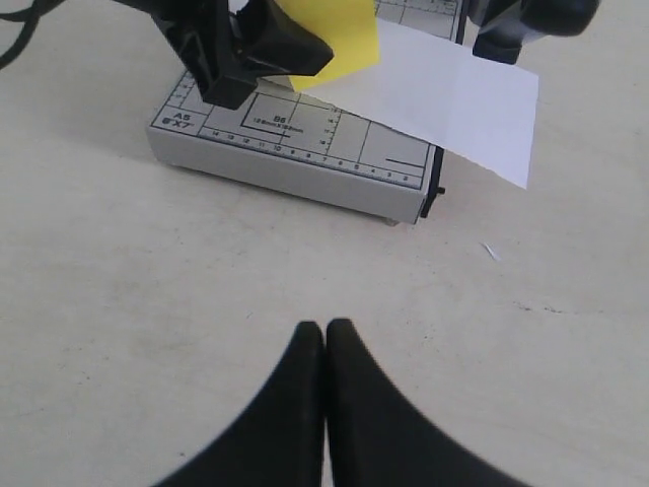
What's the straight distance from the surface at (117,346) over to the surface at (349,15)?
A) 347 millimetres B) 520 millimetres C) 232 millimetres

C

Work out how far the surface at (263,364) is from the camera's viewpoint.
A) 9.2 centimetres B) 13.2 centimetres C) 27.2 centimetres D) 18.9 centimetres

C

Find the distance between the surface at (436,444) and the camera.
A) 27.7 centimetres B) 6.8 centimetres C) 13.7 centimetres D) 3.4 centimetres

B

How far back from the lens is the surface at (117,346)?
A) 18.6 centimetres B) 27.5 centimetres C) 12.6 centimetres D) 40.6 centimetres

B

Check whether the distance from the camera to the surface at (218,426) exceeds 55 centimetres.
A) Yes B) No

B

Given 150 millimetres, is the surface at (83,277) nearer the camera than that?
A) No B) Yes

A

